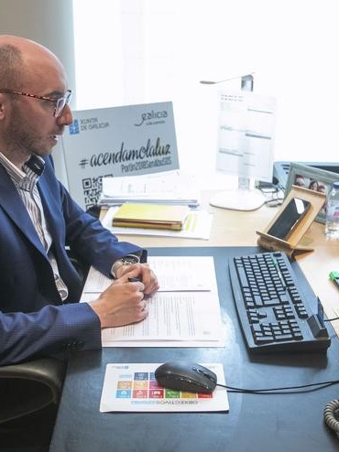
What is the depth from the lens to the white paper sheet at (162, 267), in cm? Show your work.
Edges: (87, 275), (215, 273)
True span across the line of sight: about 34.3 cm
Span in the image = sqrt((215 - 87)^2 + (275 - 273)^2) = 128 px
Focal length: about 570 px
Distance = focal length * true span / span in the image = 570 * 34.3 / 128 = 152.7 cm
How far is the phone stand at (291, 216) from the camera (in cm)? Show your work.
Edges: (307, 188), (288, 256)
True span across the line of sight: about 20.7 cm
Span in the image = sqrt((307 - 288)^2 + (256 - 188)^2) = 71 px
Distance = focal length * true span / span in the image = 570 * 20.7 / 71 = 166.2 cm
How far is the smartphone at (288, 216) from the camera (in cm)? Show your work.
Edges: (303, 199), (275, 238)
True span across the line of sight: about 14.3 cm
Span in the image = sqrt((303 - 275)^2 + (238 - 199)^2) = 48 px
Distance = focal length * true span / span in the image = 570 * 14.3 / 48 = 169.8 cm
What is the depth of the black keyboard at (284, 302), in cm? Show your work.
Edges: (234, 304), (321, 304)
True span across the line of sight: about 20.2 cm
Span in the image = 321 - 234 = 87 px
Distance = focal length * true span / span in the image = 570 * 20.2 / 87 = 132.3 cm
